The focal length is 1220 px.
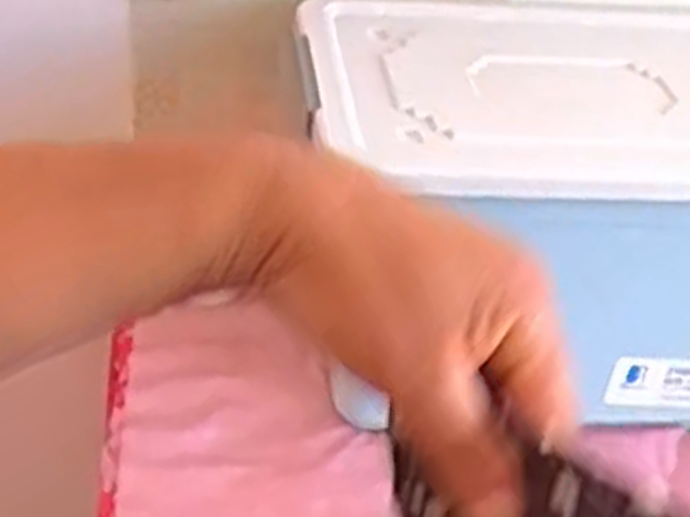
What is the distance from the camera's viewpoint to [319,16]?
119.2 centimetres

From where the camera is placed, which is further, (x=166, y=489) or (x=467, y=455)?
(x=166, y=489)

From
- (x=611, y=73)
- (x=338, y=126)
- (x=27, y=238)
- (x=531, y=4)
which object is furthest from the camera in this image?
(x=531, y=4)

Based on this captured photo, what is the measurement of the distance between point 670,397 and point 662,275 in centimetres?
15.7

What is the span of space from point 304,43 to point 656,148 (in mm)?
339

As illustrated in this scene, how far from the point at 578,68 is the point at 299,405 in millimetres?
424

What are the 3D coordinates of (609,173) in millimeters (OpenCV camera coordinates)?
(230, -74, 1054)

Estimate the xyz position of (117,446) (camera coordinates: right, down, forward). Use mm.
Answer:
(-213, 176, 1156)

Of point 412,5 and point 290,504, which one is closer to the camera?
point 290,504

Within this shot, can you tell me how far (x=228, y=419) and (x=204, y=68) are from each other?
0.37m

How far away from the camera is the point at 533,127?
109.3 centimetres

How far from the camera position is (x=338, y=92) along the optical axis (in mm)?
1055

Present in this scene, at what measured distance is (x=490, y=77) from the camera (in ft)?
3.77

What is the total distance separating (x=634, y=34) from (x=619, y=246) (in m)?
0.32

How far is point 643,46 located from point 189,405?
1.906 ft

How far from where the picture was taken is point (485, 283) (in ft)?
1.07

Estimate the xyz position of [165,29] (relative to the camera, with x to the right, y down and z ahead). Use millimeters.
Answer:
(-184, -235, 1262)

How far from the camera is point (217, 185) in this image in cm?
31.4

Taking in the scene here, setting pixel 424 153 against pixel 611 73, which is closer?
pixel 424 153

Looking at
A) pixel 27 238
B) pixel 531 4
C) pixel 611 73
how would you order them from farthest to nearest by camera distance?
pixel 531 4 > pixel 611 73 > pixel 27 238

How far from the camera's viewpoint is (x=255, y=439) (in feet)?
3.76

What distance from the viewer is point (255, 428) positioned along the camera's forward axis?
115.9 cm

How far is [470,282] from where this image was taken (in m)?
0.32
